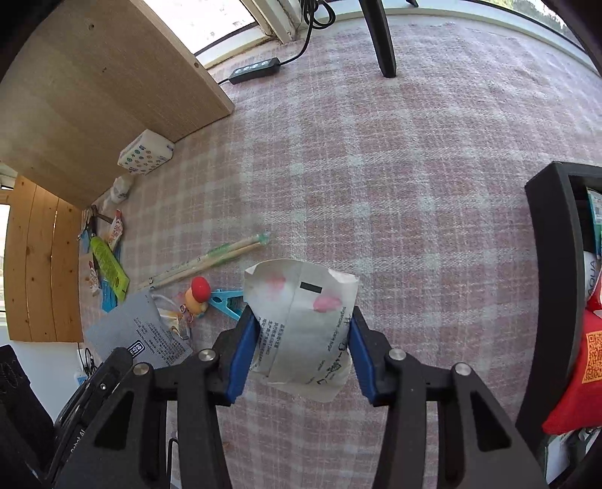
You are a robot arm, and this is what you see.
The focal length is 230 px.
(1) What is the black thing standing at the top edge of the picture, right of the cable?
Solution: A black leg or stand
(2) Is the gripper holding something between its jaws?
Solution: Yes, a whitish packet
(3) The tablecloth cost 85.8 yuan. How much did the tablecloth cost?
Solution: The tablecloth cost 85.8 yuan.
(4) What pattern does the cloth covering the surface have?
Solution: A plaid check pattern
(5) So how far away from us is the white paper packet seen at column 301, row 320 in this picture? Answer in a sentence.
Solution: The white paper packet seen at column 301, row 320 has a depth from the camera of 98 mm.
